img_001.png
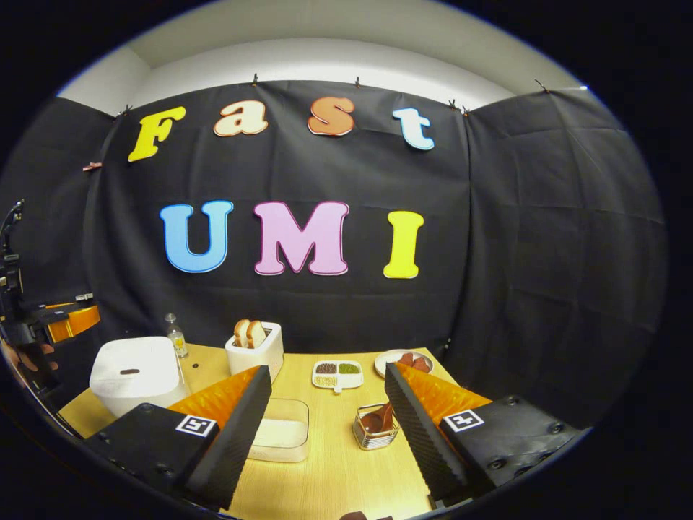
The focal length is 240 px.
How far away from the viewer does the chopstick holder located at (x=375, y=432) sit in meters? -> 0.333 m
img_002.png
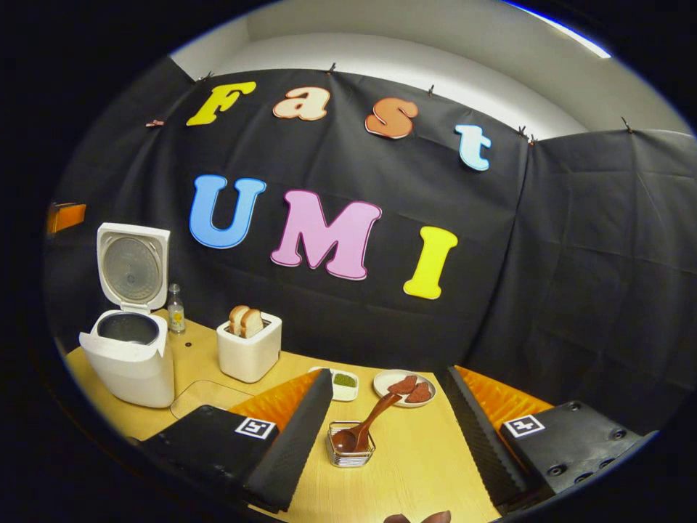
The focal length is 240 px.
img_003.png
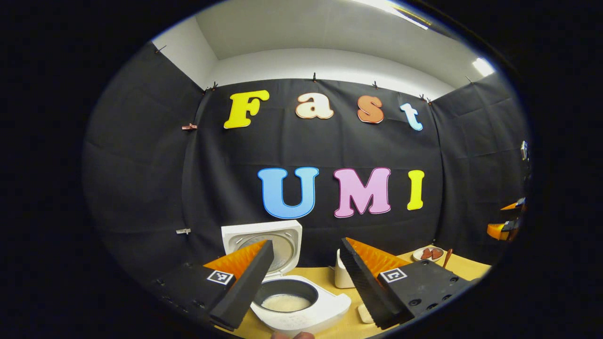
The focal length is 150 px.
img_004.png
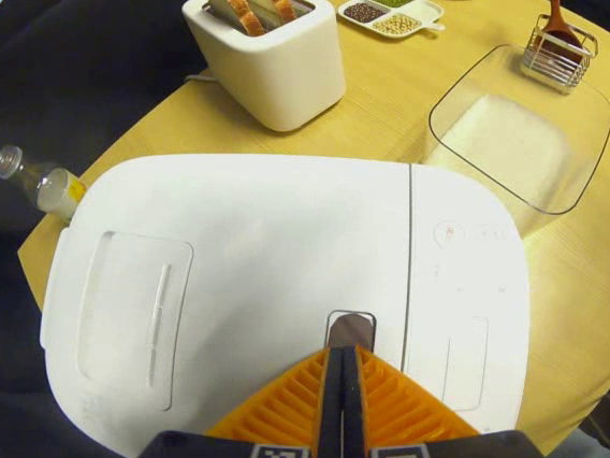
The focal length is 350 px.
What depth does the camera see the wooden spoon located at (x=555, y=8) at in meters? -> 0.292 m
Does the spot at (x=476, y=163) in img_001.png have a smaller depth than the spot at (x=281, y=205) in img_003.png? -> No
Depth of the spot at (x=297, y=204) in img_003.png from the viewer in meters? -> 0.785 m
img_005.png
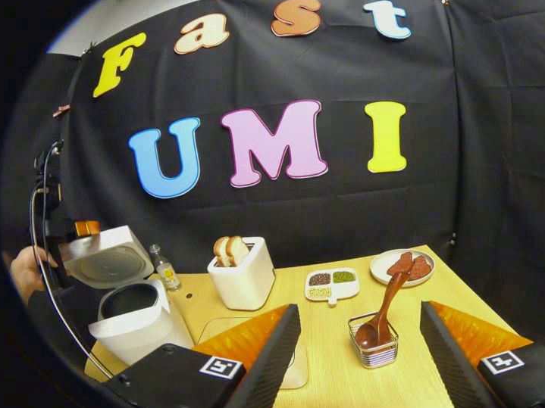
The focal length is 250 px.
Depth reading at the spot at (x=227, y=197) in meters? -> 0.906 m
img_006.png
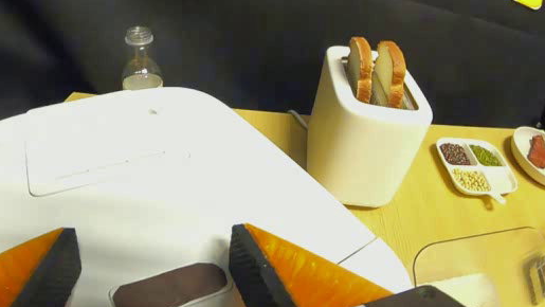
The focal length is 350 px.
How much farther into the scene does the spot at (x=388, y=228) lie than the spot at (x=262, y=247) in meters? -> 0.281 m
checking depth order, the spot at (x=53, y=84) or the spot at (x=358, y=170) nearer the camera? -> The spot at (x=358, y=170)
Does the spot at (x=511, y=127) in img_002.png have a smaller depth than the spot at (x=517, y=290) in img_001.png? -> No
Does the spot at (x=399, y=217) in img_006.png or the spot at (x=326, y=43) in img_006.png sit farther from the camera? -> The spot at (x=326, y=43) in img_006.png
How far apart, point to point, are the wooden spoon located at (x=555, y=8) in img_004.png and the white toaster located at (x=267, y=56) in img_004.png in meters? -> 0.427 m
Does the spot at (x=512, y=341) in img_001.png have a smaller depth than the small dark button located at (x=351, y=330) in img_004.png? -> No
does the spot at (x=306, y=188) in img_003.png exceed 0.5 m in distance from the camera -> Yes
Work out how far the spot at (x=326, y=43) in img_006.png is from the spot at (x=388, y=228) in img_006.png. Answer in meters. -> 0.395 m
